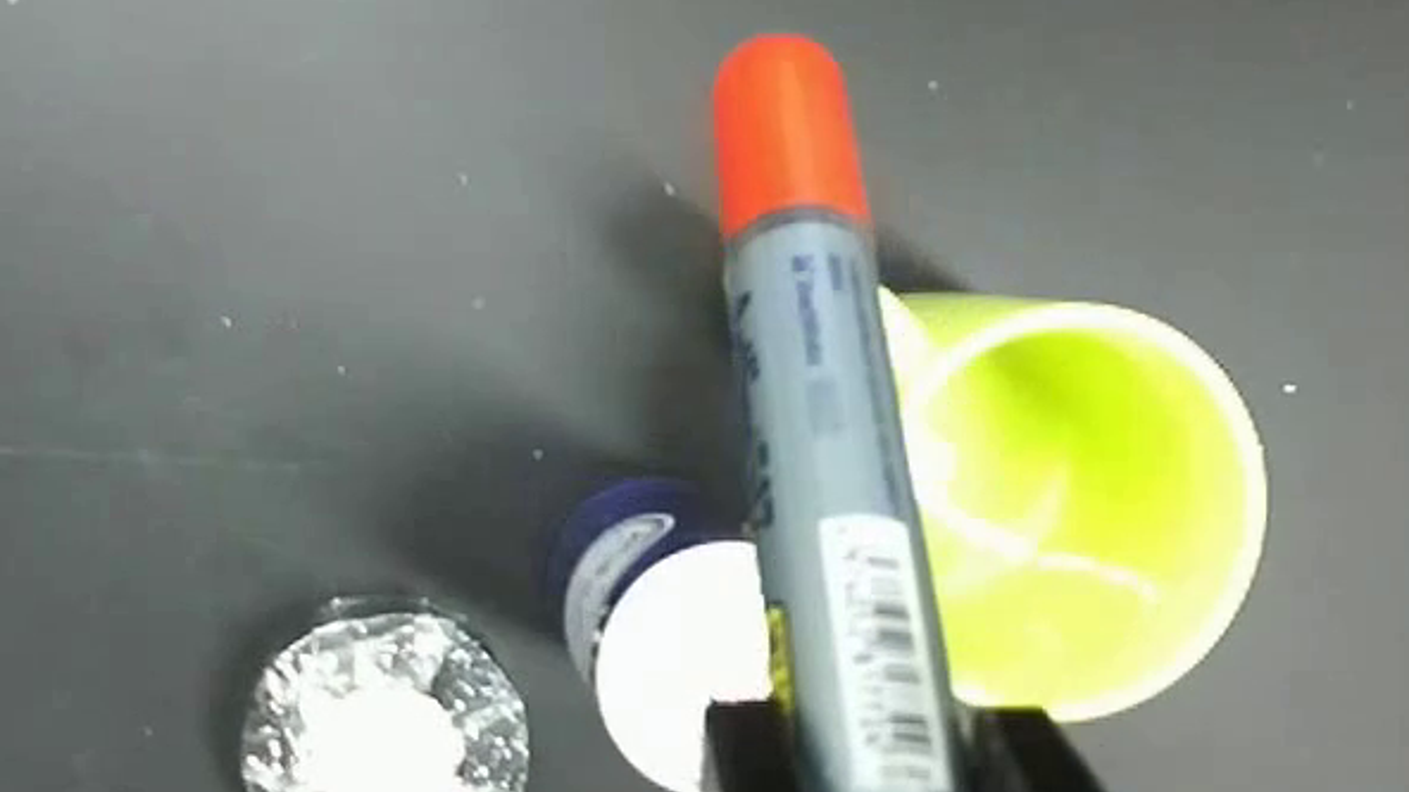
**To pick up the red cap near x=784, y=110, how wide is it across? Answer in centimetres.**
About 1.6 centimetres.

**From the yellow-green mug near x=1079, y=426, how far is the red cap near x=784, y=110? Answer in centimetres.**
About 23.1 centimetres apart.

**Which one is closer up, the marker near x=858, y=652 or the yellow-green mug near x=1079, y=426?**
Closer: the marker

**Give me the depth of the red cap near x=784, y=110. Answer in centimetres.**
Roughly 20.9 centimetres.

